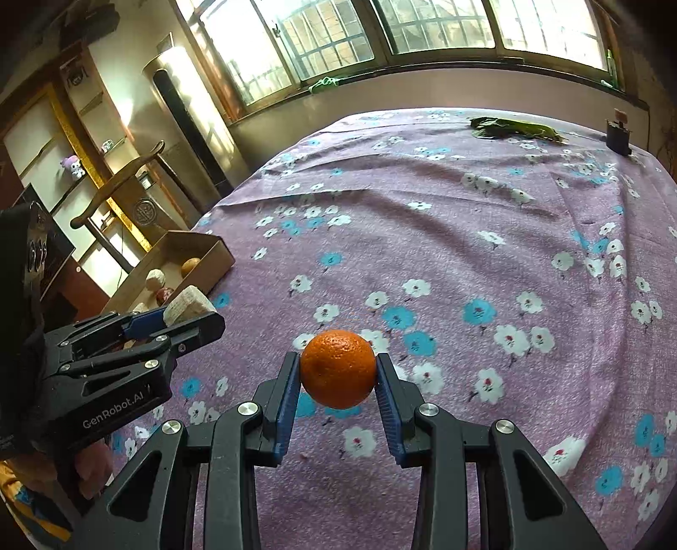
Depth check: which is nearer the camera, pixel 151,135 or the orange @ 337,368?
the orange @ 337,368

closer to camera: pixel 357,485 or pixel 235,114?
pixel 357,485

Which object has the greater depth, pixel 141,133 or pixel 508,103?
pixel 141,133

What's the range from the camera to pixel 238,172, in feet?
roughly 5.8 feet

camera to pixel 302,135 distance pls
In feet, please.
roughly 5.0 feet

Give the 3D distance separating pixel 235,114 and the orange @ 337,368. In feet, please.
roughly 7.4 feet

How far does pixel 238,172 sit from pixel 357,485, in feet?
roughly 6.9 feet

